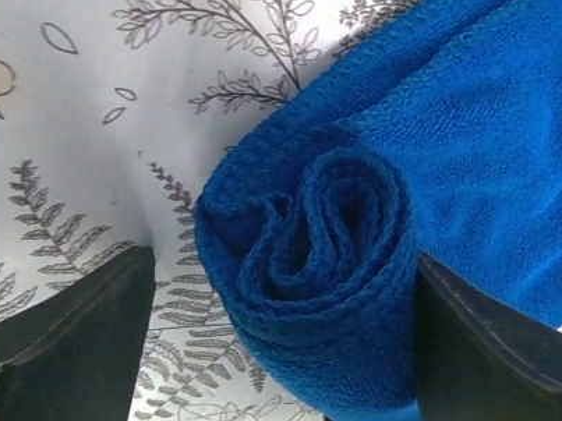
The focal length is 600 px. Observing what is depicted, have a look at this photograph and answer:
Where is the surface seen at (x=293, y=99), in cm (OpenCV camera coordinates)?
(0.3, -2.7, 14.6)

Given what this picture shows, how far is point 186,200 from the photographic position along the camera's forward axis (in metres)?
0.15

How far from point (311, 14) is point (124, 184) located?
0.06m

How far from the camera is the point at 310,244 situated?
0.454 feet

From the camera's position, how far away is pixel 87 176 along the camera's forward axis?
132mm

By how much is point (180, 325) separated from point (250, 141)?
59 mm

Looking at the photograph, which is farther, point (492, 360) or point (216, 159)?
point (216, 159)

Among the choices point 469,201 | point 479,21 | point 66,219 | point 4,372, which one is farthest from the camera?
point 469,201

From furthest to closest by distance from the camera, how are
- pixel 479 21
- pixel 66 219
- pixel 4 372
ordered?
pixel 479 21
pixel 66 219
pixel 4 372

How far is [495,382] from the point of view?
8.5cm

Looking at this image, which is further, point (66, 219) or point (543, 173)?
point (543, 173)

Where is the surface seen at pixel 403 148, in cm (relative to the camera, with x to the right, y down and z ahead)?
(3.3, -1.7, 16.1)

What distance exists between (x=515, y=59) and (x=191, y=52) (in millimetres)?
94

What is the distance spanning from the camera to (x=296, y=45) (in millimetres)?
141

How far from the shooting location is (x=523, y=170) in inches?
7.51

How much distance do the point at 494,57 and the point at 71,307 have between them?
0.13 metres

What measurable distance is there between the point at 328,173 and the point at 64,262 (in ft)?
0.21

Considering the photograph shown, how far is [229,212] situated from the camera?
0.14 meters

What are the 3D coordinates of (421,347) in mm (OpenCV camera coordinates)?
(30, 29, 130)

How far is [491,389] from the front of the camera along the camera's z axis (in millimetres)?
87

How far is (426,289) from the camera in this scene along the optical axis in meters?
0.12

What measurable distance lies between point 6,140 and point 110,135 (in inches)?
0.83
